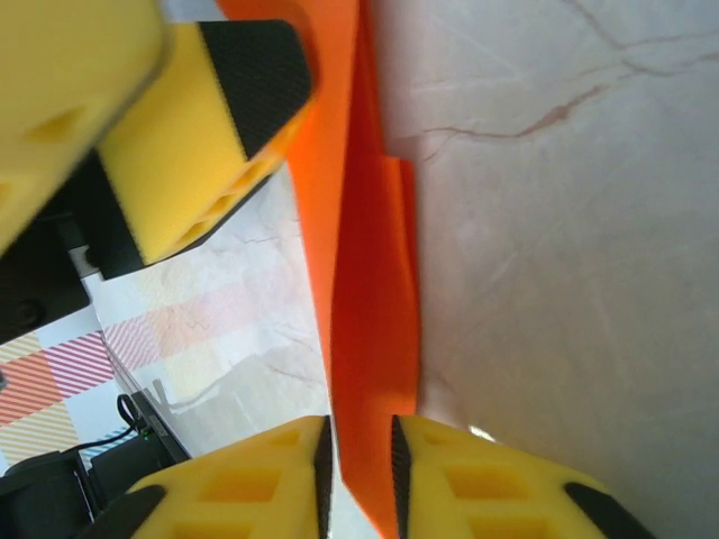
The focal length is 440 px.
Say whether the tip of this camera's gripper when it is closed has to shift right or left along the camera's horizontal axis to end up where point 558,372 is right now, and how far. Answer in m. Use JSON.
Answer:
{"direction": "right", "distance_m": 0.032}

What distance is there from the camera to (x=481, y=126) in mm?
69

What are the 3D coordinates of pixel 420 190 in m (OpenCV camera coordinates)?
(0.012, -0.015, 0.083)

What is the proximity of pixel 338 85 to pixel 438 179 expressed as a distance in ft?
0.092

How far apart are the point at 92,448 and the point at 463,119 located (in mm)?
488

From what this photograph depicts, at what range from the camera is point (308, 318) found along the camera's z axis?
0.132 meters

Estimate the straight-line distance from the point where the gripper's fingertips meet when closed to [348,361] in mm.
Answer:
18

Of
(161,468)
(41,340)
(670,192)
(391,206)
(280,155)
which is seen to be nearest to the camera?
(670,192)

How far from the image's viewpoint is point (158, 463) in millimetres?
420

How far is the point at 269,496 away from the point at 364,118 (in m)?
0.068

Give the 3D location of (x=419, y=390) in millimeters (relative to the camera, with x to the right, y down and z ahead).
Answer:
(15, 27, 102)

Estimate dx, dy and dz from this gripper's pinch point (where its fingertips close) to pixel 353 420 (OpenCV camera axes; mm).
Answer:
(-2, 1, 15)

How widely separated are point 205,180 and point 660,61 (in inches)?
3.29

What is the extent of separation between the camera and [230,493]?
0.232 feet

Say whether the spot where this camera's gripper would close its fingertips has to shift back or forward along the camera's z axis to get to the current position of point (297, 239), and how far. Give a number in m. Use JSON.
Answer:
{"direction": "forward", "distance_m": 0.031}

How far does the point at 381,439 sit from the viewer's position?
0.106 m

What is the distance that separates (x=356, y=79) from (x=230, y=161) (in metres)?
0.032

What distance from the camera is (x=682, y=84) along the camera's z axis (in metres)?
0.048

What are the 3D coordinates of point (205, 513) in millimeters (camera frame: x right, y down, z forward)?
(-19, 32, 57)

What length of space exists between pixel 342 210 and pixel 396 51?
33 millimetres

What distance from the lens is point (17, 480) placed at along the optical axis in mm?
359

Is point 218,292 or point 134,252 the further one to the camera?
point 218,292

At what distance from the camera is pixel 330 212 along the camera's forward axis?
0.324 ft

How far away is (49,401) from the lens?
2.103 feet

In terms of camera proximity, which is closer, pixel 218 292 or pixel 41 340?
pixel 218 292

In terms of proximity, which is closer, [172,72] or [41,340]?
[172,72]

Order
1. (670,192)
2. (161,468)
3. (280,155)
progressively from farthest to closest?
(161,468) > (280,155) > (670,192)
